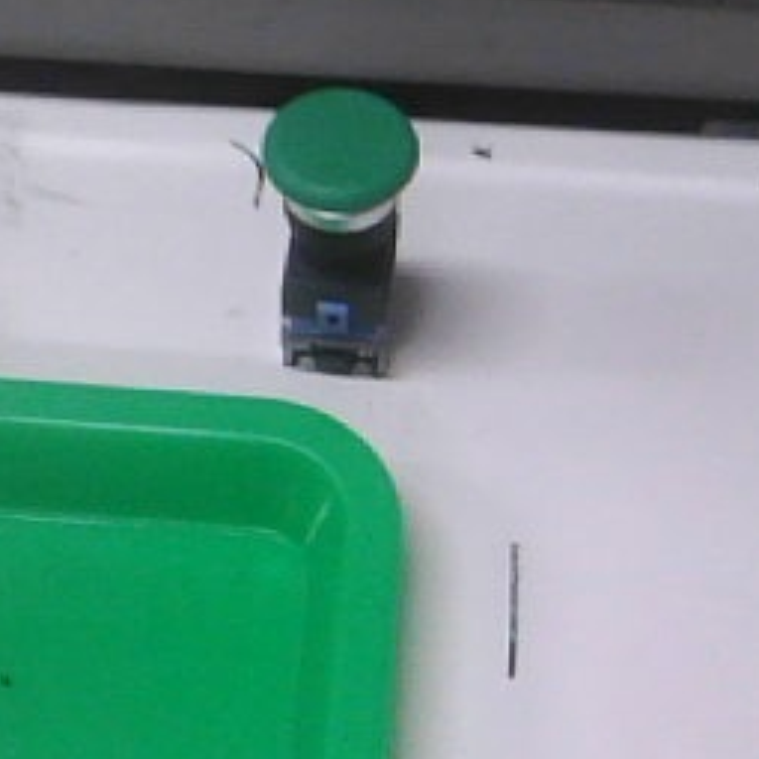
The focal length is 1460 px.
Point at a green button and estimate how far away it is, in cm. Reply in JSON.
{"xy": [343, 147], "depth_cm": 35.2}
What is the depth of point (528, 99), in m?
0.46
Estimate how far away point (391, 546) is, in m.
0.35
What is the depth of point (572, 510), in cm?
38.9
